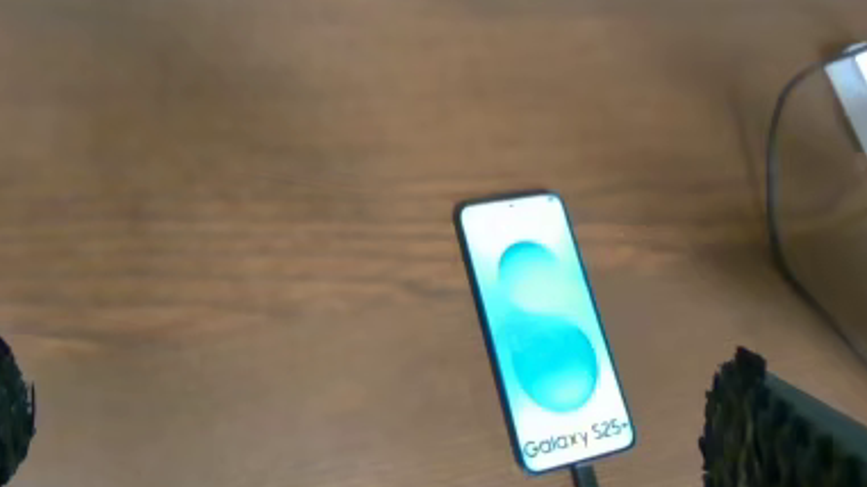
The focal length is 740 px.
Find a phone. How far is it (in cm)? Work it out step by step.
Location: (558, 385)
Opposite edges: (505, 197), (580, 461)
Span in the image = √((580 − 505)² + (461 − 197)²) = 274 px
Actual span ≈ 15.9 cm
Depth = focal length × actual span ÷ span in the image = 740 × 15.9 ÷ 274 = 42.9 cm
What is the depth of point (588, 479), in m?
0.418
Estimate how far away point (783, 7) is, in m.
0.628
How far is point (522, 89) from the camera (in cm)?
51.8
